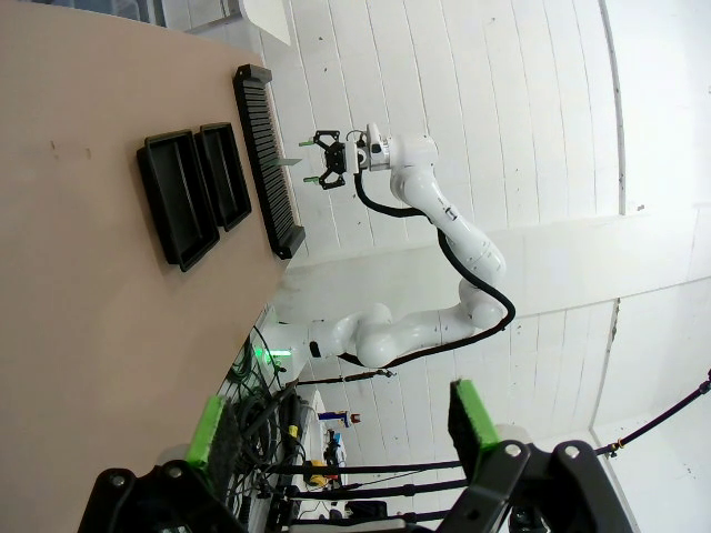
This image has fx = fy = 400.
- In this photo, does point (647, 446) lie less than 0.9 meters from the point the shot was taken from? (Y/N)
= N
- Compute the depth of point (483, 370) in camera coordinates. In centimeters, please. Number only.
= 247.0
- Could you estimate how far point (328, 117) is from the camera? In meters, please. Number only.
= 1.983
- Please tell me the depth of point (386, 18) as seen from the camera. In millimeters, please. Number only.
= 1755
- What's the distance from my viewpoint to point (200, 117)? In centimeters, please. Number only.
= 65.9
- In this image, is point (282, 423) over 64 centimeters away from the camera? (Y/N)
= Y
